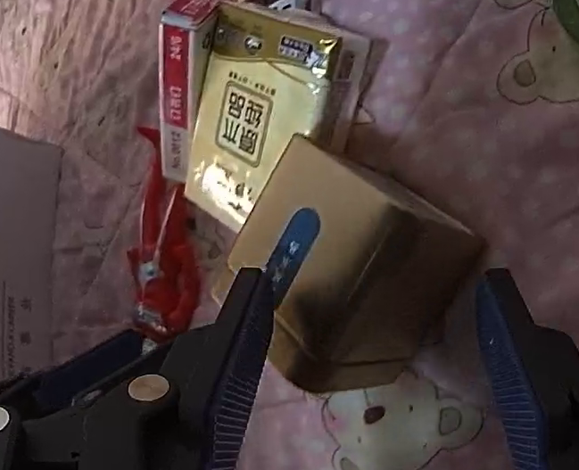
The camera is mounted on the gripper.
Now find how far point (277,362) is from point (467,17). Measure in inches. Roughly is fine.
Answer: About 5 in
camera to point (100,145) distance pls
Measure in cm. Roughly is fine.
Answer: About 32 cm
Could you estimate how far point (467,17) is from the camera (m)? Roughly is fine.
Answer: About 0.16 m
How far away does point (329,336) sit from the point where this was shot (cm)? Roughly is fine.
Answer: About 13 cm
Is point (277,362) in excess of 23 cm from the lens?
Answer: No
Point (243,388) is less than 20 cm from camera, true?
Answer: Yes
